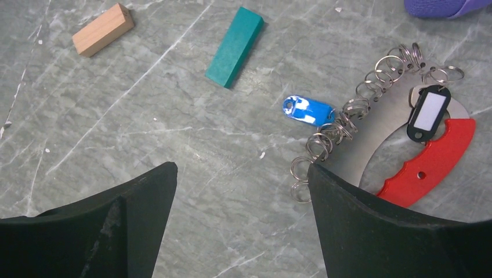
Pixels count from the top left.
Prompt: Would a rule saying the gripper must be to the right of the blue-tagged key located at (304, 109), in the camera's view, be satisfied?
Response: No.

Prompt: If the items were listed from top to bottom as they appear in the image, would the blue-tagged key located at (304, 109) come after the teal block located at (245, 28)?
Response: Yes.

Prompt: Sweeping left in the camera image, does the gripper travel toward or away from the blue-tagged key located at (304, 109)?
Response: Away from.

